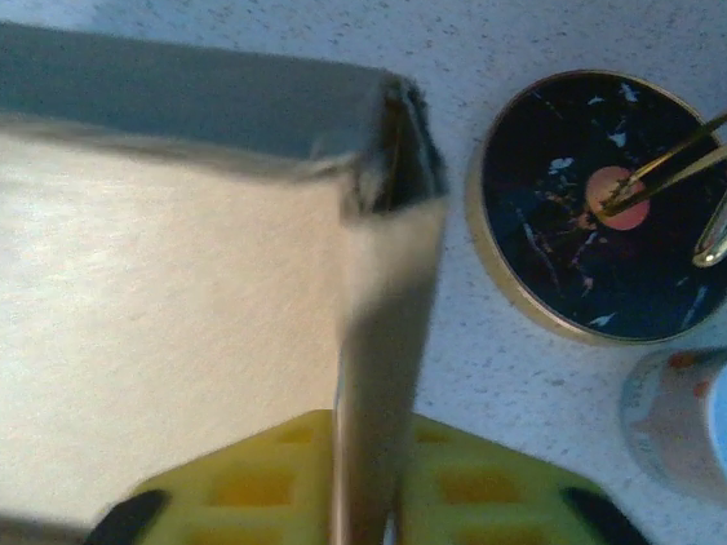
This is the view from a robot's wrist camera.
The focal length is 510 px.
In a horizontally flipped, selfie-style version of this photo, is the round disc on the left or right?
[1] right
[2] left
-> 2
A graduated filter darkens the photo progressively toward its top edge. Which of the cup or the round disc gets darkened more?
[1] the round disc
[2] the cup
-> 1
